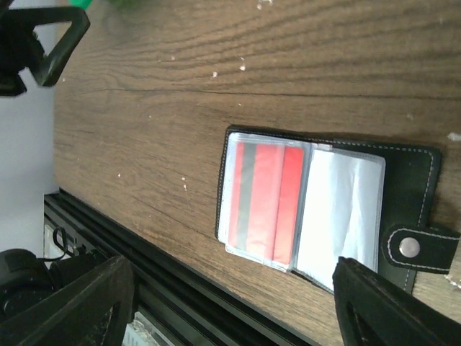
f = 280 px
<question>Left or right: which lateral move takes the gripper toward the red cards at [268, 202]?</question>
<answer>right</answer>
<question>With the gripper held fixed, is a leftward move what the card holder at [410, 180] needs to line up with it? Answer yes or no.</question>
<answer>yes</answer>
